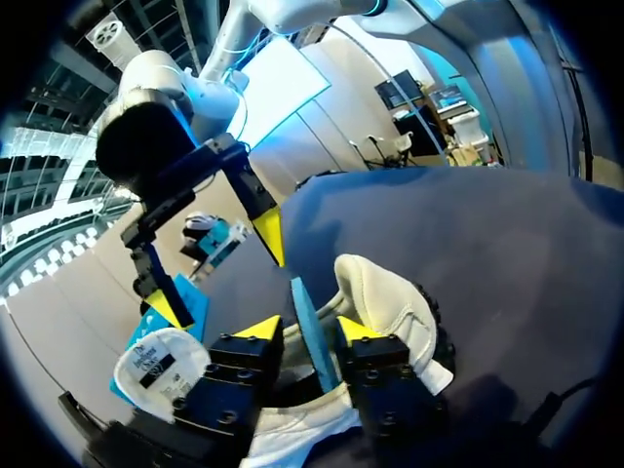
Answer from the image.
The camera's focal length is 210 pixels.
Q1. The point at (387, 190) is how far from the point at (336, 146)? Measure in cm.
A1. Around 193.5 cm.

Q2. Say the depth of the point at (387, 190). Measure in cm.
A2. 39.8 cm from the camera.

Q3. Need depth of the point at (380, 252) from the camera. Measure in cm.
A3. 27.9 cm.

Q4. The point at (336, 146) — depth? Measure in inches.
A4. It's 82.7 in away.

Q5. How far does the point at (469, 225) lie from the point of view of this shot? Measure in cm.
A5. It's roughly 19.5 cm from the lens.

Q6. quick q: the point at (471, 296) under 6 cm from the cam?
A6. no

